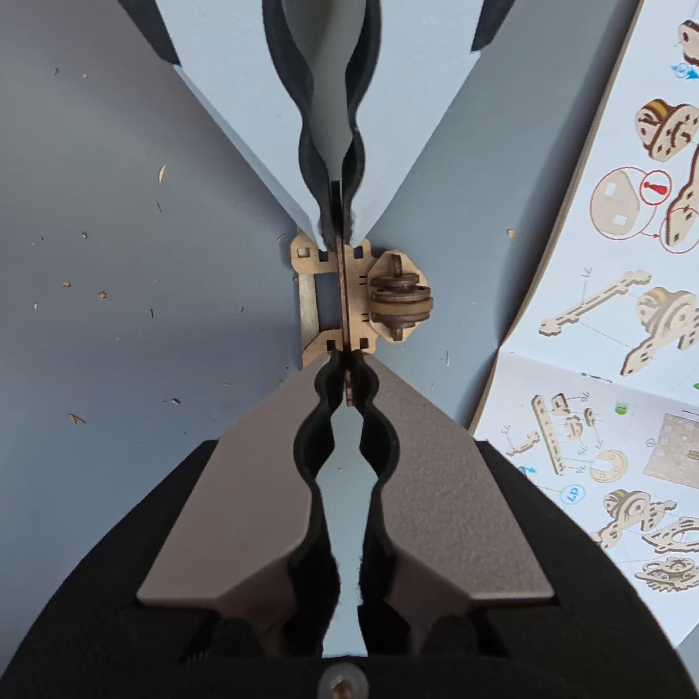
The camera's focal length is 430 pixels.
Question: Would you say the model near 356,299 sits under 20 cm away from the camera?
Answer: yes

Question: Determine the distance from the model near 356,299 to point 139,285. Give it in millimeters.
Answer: 80

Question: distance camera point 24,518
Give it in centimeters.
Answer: 18.1

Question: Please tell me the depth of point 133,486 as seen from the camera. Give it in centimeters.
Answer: 17.8

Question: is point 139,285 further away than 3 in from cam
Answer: yes

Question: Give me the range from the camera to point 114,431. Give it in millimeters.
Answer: 173

